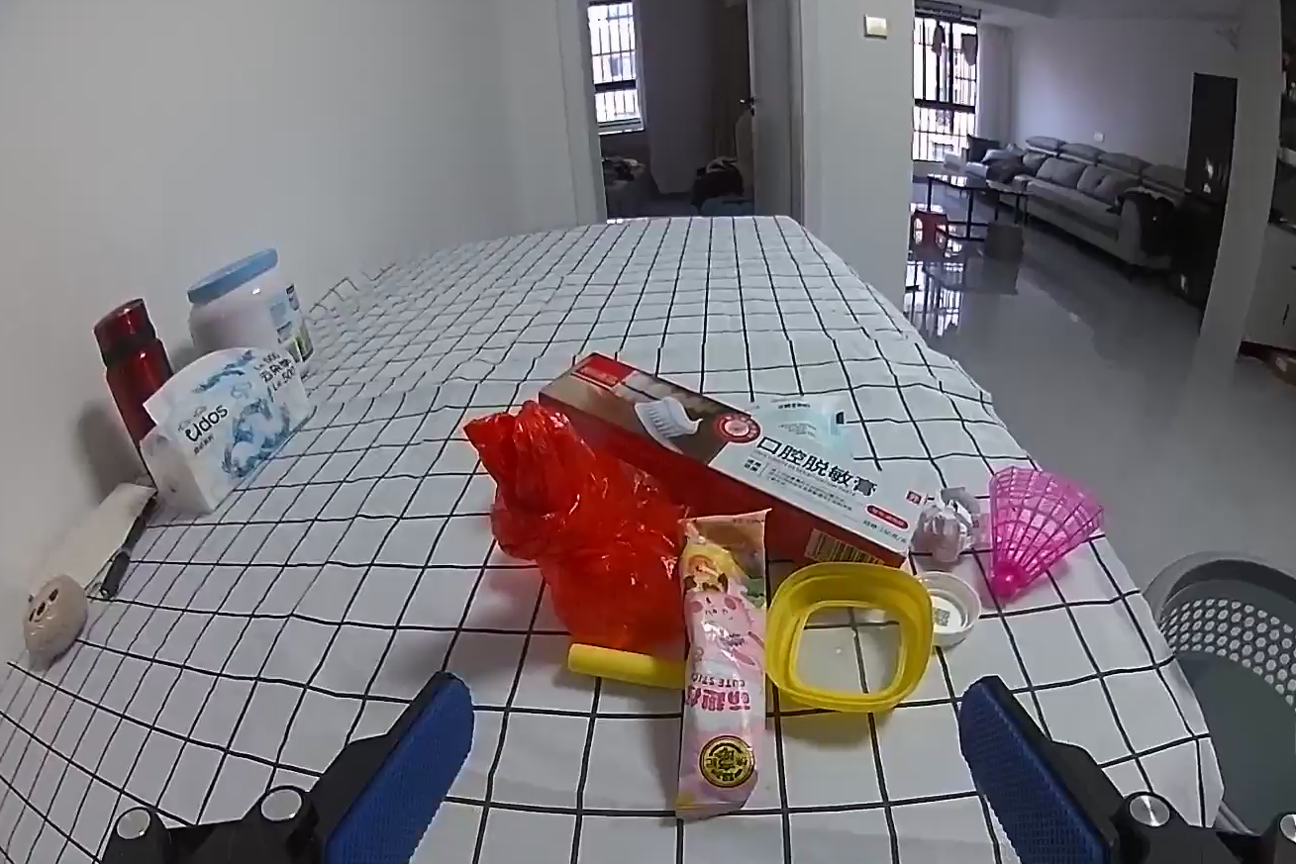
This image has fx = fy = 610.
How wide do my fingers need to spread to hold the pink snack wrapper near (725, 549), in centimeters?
I'd say 2.9 centimeters.
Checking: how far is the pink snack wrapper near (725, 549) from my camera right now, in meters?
The camera is 0.261 meters from the pink snack wrapper near (725, 549).
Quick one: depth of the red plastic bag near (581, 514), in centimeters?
Close to 24.4 centimeters.
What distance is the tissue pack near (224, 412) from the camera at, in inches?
The camera is 15.5 inches from the tissue pack near (224, 412).
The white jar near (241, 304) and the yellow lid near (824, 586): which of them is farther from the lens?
The white jar, by depth.
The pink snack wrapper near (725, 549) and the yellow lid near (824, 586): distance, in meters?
About 0.058 meters, straight-line.
